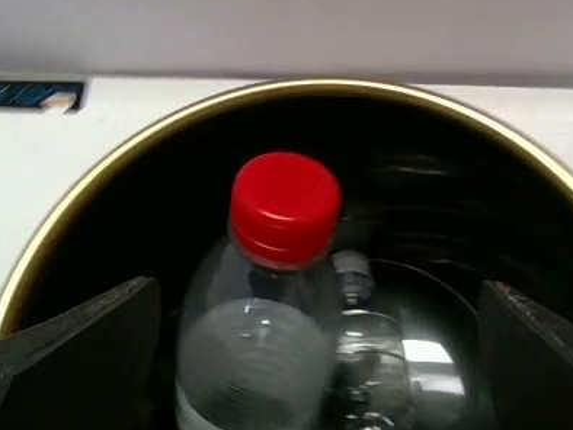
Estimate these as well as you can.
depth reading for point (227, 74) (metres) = 0.526
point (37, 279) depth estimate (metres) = 0.208
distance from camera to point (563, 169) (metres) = 0.180
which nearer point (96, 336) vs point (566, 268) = point (96, 336)
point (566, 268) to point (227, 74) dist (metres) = 0.394
